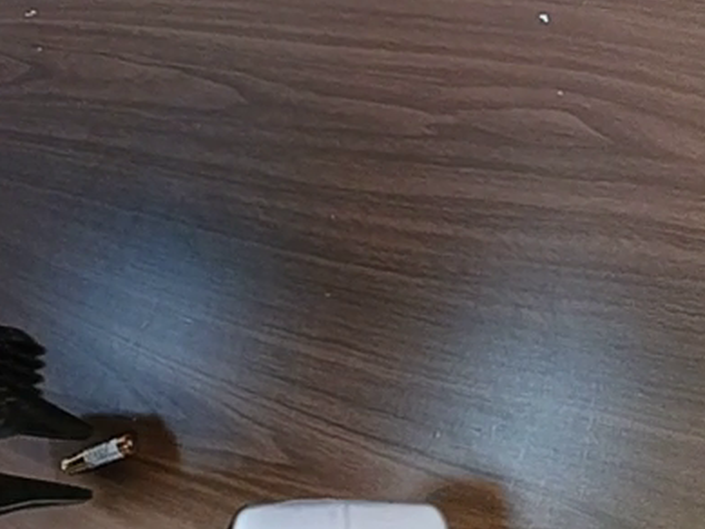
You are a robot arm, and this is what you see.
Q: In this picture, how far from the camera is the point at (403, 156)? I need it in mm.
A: approx. 316 mm
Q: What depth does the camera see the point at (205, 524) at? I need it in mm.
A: approx. 271 mm
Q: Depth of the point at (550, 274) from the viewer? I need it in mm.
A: approx. 277 mm
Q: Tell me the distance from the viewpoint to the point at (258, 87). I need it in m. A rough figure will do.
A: approx. 0.35 m
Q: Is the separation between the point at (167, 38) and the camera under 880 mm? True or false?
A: true
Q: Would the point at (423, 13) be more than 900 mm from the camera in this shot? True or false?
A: false
